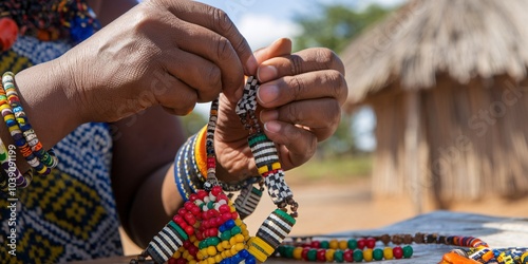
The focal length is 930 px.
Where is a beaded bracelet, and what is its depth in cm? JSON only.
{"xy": [187, 169], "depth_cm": 81.5}
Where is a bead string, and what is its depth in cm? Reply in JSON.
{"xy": [264, 150], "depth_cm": 73.4}
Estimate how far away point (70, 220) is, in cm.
84.8
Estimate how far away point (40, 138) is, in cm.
68.6
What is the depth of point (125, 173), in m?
0.956
